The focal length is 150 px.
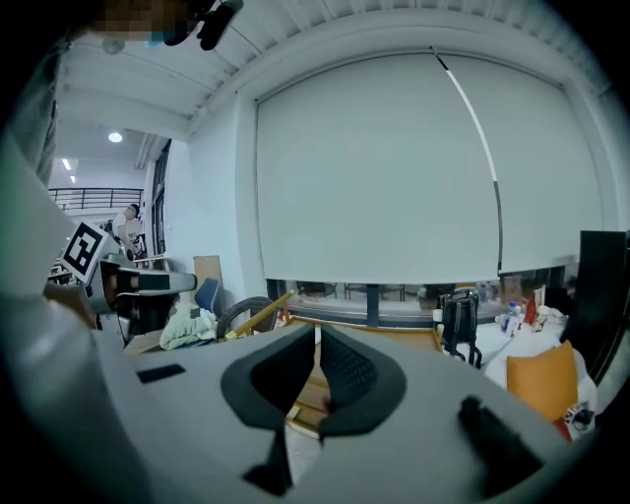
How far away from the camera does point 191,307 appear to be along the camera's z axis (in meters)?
0.99

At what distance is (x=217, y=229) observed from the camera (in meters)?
1.19

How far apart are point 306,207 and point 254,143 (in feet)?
2.95

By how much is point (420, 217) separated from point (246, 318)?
4.811 ft

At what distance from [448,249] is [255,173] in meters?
1.57

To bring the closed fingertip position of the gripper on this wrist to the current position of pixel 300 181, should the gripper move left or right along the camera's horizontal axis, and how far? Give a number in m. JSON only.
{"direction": "left", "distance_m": 0.121}

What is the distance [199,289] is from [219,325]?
458 millimetres

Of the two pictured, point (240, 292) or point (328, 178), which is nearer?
point (328, 178)

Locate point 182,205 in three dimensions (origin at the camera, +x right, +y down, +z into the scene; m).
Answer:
(-1.835, -0.628, 1.555)

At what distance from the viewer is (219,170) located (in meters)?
1.12

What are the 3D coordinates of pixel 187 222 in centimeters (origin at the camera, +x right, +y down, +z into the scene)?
(-164.2, -36.0, 150.1)

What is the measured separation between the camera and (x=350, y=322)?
1.09m

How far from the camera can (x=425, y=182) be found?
2.327 ft

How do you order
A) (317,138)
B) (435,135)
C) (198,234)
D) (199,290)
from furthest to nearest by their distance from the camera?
(198,234) > (199,290) > (317,138) > (435,135)

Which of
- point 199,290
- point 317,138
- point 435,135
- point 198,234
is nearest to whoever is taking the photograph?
point 435,135

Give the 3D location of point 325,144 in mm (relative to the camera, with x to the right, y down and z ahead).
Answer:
(51, -762, 921)

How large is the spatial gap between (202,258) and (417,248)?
75.42 inches

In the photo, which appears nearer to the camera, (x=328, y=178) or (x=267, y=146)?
(x=328, y=178)

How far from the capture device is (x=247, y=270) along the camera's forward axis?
114.1 cm

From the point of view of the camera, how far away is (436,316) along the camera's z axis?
0.72 metres

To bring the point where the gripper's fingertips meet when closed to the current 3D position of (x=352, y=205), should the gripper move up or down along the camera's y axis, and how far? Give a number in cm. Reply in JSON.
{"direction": "up", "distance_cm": 34.5}

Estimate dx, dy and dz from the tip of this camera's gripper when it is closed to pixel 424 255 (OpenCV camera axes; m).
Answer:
(0.627, -0.030, 0.653)

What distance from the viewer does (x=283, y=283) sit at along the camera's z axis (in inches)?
58.76

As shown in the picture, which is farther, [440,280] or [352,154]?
[352,154]

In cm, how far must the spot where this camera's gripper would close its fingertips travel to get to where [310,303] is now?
138.5

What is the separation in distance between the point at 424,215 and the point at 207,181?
1878mm

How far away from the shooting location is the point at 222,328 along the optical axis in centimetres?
92.6
